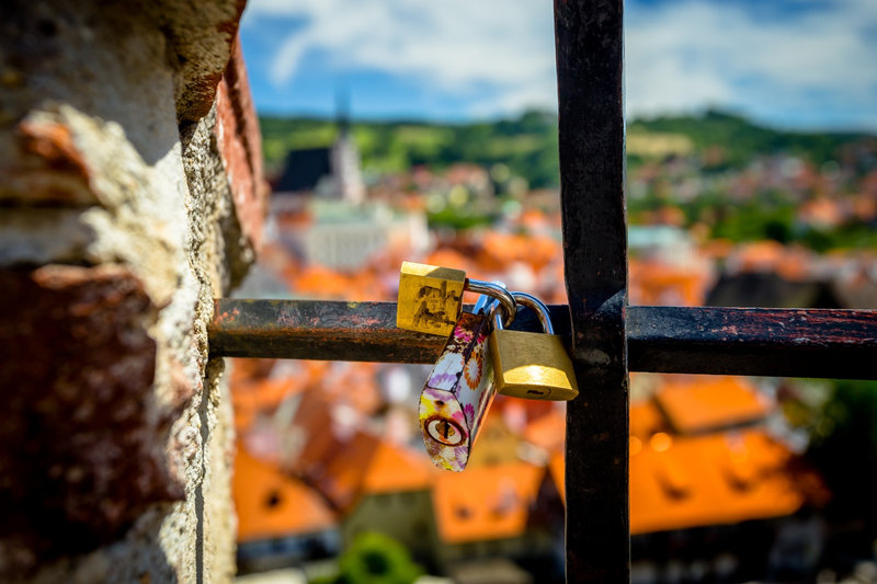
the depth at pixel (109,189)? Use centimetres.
24.3 cm
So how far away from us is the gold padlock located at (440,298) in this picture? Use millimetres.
317 mm
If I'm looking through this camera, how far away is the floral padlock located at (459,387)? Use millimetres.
297 mm
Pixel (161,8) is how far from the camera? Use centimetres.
25.9 cm
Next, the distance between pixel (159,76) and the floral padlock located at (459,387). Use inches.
5.7 in
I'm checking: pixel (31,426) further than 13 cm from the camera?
yep
